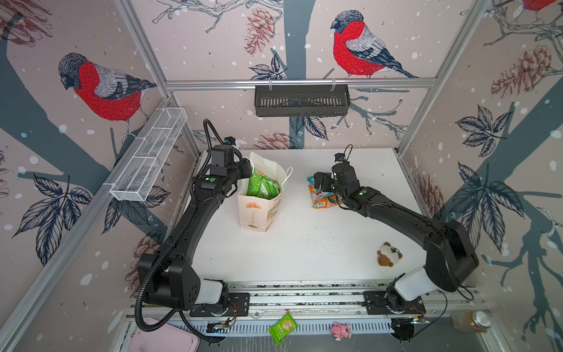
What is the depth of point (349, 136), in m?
1.207
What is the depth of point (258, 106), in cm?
94.2
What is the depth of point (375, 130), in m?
1.170
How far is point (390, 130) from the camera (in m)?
1.171
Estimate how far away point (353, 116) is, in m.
1.106
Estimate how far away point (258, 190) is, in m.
0.903
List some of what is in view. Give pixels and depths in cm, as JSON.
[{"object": "white wire mesh basket", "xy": [171, 121], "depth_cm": 93.3}, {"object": "black hanging metal shelf", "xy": [291, 102], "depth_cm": 106.7}]
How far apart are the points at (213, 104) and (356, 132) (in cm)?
76.9
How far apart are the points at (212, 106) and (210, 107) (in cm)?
1.2
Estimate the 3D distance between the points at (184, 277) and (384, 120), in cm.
111.0
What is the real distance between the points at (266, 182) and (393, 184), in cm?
65.5
